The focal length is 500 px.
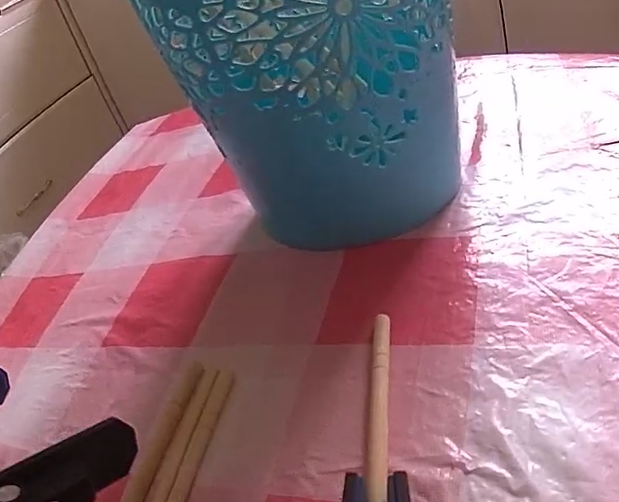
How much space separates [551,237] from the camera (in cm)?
17.7

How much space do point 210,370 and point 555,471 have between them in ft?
0.405

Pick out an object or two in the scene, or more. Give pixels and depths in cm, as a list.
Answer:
- perforated blue plastic basket (298,94): 16.5 cm

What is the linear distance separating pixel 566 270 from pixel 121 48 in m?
1.424

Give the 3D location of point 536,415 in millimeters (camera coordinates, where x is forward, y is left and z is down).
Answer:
(122, -63, 44)

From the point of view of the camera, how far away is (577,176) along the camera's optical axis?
204 mm

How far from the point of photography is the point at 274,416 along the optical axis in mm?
153

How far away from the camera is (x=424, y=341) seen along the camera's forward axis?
0.517 feet

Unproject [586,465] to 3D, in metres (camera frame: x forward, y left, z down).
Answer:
(0.105, -0.071, 0.053)

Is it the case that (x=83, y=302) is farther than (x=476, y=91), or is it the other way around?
(x=476, y=91)

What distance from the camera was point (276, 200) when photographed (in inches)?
8.04

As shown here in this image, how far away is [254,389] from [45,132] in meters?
1.329

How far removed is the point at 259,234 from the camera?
0.790 ft

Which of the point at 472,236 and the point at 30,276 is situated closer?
the point at 472,236

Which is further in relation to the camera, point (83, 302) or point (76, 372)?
point (83, 302)

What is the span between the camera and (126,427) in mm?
132

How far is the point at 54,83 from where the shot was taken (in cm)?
122.9

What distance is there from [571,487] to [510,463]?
0.018 m
